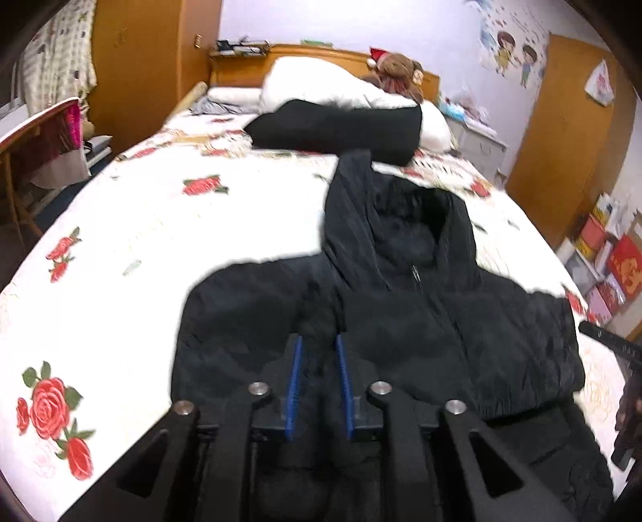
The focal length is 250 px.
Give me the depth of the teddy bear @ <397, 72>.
Around 0.968 m

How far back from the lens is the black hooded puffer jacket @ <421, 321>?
Around 0.204 m

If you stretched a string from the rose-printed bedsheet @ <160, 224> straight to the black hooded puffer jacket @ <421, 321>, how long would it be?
Around 0.417 m

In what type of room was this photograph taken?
A bedroom

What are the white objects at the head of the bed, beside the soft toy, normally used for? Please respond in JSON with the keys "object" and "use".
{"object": "pillows", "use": "supporting the head while sleeping or resting"}

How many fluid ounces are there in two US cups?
16 fluid ounces

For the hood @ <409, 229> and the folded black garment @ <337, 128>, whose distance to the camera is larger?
The folded black garment

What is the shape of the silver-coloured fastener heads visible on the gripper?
The fastener heads are round.

